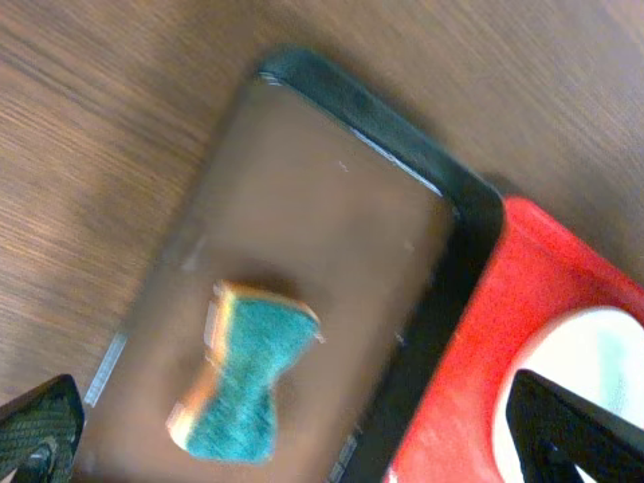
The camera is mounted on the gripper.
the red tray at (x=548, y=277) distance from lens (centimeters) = 35.8
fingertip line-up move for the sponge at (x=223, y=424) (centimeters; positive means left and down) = [+4.0, +11.8]
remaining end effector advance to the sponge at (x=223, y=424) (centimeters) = 9.6
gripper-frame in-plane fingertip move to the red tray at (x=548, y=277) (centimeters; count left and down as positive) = [-20.7, +11.1]
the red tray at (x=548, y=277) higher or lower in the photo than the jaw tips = higher
